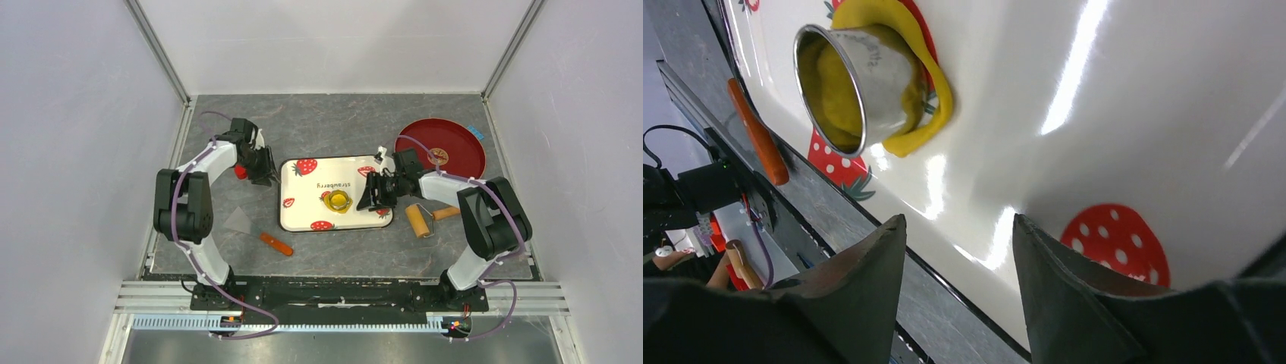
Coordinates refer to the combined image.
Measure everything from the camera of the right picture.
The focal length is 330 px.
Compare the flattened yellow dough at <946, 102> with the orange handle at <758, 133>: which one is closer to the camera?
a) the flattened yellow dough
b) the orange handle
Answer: a)
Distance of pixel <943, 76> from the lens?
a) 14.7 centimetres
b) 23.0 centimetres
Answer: a)
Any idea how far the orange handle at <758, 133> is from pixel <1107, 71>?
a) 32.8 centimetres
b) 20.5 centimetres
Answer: a)
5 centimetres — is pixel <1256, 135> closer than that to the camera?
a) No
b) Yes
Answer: a)
